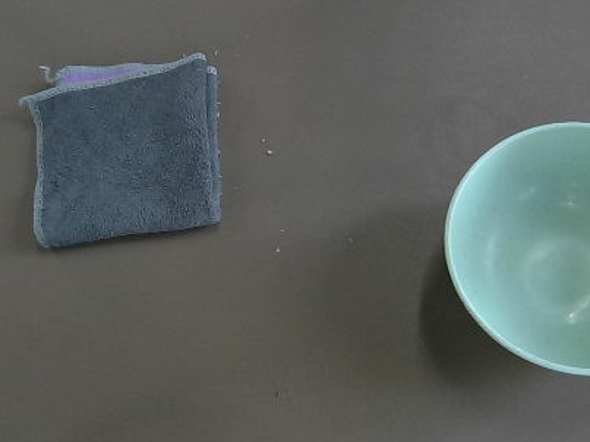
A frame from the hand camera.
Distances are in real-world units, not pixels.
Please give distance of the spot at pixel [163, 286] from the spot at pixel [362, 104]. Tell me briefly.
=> Roughly 17.7 cm.
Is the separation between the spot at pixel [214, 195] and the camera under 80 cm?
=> yes
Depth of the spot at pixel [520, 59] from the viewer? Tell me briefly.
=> About 44.8 cm from the camera.
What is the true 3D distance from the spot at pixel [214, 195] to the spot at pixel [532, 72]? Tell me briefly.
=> About 22.0 cm apart.
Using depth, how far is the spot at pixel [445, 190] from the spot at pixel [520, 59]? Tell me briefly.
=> Roughly 10.4 cm.
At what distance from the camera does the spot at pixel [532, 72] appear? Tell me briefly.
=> Depth: 44.3 cm.
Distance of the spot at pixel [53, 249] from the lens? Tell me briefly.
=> Maybe 44.8 cm.
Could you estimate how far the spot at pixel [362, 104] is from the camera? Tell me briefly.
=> Somewhere near 45.2 cm.
